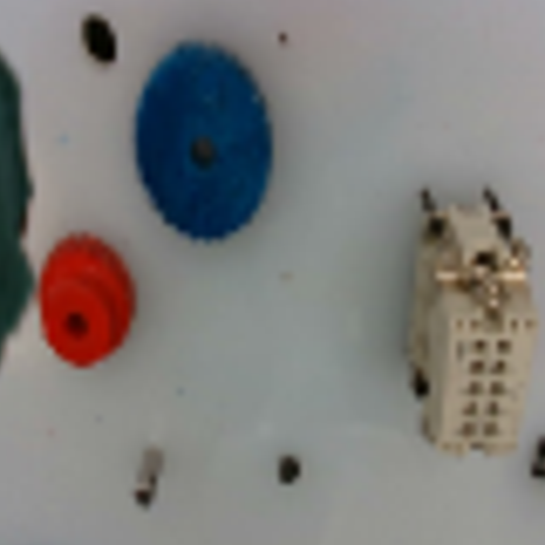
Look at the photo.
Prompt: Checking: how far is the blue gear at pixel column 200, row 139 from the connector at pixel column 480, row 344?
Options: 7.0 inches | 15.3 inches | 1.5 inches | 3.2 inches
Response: 7.0 inches

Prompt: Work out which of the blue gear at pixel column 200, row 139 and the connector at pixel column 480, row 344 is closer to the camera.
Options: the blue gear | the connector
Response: the connector

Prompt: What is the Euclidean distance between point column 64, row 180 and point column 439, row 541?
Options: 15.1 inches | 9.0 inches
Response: 15.1 inches

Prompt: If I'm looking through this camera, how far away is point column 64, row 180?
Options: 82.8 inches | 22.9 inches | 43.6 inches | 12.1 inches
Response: 12.1 inches

